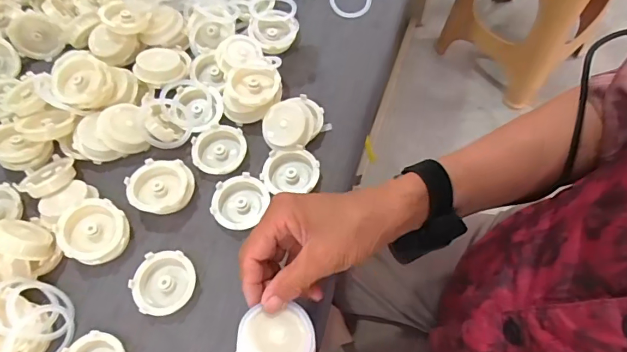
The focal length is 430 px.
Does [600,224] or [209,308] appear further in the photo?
[209,308]

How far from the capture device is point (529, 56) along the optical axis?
51.37 inches

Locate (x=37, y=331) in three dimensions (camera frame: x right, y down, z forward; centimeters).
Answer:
(-24.3, 13.7, 38.4)

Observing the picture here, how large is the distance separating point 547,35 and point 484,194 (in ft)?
3.572

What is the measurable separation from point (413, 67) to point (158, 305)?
1201 millimetres

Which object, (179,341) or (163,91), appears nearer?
(179,341)

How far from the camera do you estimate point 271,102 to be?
1.571 ft

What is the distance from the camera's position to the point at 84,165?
1.572 feet

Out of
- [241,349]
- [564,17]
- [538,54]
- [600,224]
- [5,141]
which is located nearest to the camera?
[600,224]

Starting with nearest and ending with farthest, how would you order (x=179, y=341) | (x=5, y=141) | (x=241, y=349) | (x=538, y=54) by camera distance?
(x=241, y=349), (x=179, y=341), (x=5, y=141), (x=538, y=54)

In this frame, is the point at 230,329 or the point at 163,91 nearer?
the point at 230,329

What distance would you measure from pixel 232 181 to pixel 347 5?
291 mm

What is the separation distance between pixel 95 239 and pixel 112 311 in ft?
0.233

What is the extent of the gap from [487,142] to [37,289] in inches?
16.75

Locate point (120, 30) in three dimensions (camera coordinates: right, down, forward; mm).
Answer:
(-228, -172, 513)

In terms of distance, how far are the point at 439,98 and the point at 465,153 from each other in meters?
1.078

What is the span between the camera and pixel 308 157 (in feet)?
1.536

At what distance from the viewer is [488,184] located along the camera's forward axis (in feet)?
1.169

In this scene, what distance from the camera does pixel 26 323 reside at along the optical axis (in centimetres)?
37.7

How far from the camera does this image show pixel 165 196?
44.6 centimetres

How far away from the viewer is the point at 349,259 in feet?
1.061

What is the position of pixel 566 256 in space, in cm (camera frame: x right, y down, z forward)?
(16.0, 5.1, 27.6)

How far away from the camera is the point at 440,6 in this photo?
159.5cm
